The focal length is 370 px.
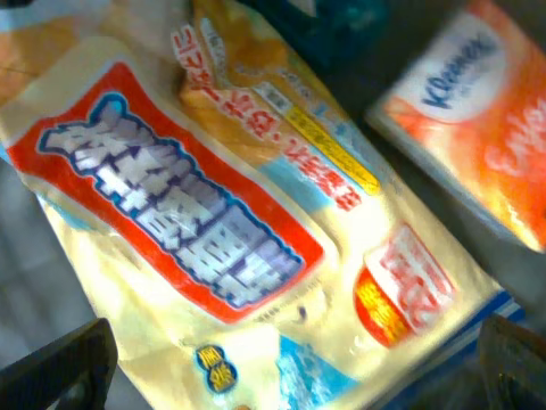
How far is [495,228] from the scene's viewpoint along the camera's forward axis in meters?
0.130

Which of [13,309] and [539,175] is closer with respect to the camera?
[539,175]

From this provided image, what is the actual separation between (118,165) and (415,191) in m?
0.104

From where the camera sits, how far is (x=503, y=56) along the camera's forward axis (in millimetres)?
109

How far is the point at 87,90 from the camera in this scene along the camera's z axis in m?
0.088

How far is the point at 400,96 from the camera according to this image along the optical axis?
0.366 ft

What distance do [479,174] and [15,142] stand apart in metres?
0.127

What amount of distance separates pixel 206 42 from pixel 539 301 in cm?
15.7

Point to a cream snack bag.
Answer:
(218,216)

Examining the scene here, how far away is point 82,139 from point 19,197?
76 mm

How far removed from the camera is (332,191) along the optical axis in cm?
11.2

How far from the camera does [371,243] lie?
116 millimetres

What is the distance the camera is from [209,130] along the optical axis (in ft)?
0.342

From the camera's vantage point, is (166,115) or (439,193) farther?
(439,193)

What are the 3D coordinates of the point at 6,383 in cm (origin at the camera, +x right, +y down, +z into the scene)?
(-4.5, 3.0, 6.6)

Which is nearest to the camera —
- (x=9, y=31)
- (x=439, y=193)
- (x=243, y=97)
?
(x=9, y=31)

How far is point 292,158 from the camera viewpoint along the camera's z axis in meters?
0.109

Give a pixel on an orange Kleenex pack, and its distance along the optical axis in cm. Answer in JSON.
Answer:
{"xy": [503, 137], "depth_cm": 11.1}

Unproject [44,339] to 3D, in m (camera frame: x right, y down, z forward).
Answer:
(-0.091, 0.054, 0.153)
